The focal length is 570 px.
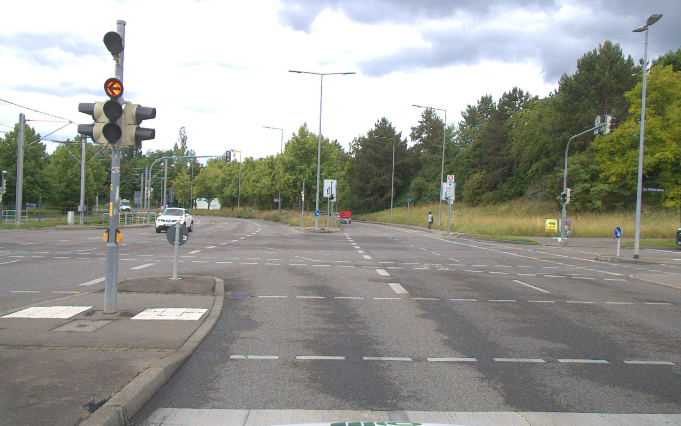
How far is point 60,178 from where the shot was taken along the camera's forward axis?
75.4 metres

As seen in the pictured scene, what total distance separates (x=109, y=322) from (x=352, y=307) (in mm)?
3597

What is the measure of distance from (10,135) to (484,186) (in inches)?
2248

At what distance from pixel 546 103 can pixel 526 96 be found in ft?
13.8

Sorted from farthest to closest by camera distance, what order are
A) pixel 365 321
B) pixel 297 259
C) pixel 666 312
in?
1. pixel 297 259
2. pixel 666 312
3. pixel 365 321

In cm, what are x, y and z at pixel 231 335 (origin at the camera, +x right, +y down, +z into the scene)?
(-141, 148, 706)

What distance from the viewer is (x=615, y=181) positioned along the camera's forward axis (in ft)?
157

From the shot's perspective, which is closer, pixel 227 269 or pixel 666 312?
pixel 666 312

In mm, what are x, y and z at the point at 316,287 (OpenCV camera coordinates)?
(-587, 1473, 11339)

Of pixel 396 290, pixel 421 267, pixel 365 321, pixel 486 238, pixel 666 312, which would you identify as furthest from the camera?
pixel 486 238

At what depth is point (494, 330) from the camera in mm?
7558

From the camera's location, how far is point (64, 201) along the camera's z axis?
262 ft

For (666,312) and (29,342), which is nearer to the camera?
(29,342)

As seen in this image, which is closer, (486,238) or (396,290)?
(396,290)

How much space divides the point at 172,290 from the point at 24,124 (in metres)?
69.4

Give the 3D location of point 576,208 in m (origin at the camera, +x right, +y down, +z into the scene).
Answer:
(21.11, -0.08, 52.42)

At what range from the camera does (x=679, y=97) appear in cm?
4772

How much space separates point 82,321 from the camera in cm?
760

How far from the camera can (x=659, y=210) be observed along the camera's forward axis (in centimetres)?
4693

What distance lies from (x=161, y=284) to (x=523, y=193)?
59909 millimetres

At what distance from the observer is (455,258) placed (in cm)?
1964

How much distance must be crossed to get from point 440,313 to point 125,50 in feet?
18.8

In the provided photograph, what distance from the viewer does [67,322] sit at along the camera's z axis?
737cm
